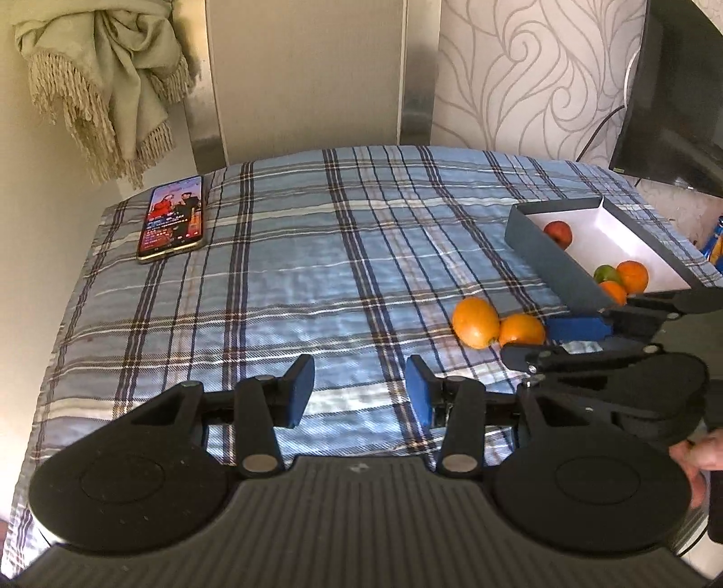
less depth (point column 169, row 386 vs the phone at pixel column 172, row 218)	point column 169, row 386
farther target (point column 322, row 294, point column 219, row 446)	point column 322, row 294
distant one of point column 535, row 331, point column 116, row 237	point column 116, row 237
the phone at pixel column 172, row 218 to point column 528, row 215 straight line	15.1 inches
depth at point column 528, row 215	12.3 inches
